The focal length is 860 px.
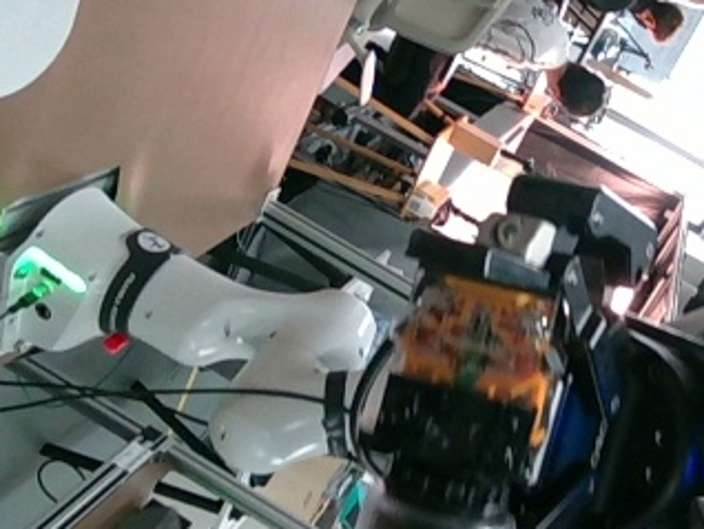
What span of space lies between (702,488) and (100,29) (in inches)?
34.01

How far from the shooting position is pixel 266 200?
6.003 feet

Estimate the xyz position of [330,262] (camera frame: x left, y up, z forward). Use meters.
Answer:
(0.041, 0.007, 1.926)

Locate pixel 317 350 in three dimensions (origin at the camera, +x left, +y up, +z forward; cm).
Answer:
(3.7, -10.2, 106.0)

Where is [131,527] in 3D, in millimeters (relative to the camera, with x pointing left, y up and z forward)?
(35, -42, 150)

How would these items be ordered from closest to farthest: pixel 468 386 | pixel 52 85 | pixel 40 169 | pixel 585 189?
pixel 468 386 < pixel 585 189 < pixel 52 85 < pixel 40 169

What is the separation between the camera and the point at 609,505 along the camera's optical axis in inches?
10.70

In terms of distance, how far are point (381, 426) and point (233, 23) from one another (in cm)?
112.3

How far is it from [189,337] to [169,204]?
39.8 centimetres

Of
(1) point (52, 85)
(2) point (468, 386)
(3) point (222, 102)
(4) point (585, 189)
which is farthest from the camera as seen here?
(3) point (222, 102)

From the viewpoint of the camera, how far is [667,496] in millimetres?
263

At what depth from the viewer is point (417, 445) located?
18.8 centimetres

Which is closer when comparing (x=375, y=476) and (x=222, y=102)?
(x=375, y=476)

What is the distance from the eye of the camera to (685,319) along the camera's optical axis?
33.7 centimetres

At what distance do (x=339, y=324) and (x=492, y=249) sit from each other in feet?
2.964

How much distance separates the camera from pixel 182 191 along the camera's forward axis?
141.6cm

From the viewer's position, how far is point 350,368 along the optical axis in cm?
107.5

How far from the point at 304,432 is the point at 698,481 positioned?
737 mm

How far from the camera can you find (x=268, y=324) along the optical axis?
3.523 ft

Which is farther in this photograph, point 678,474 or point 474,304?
point 678,474

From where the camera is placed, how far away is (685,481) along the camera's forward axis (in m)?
0.266

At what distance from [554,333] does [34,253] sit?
0.944m

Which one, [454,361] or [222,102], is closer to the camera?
[454,361]
